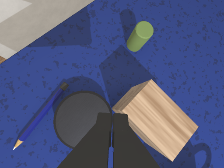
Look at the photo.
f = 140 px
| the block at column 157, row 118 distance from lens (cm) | 16.5 |
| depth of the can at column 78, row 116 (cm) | 19.8 |
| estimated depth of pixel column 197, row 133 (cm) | 25.9 |
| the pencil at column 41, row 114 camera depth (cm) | 21.4 |
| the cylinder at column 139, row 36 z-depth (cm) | 20.8 |
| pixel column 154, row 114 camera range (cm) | 16.5 |
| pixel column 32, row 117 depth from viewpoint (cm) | 22.1 |
